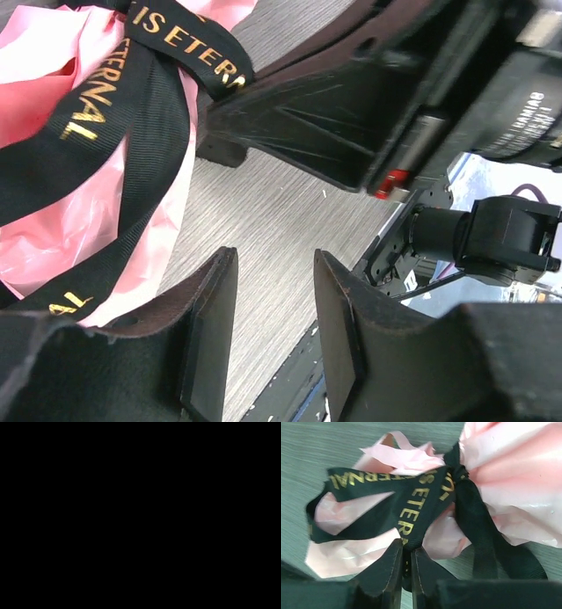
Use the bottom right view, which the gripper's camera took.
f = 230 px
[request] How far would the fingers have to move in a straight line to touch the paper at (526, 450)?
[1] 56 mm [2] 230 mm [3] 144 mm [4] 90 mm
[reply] 4
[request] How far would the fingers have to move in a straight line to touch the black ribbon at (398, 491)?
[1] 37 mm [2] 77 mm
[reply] 1
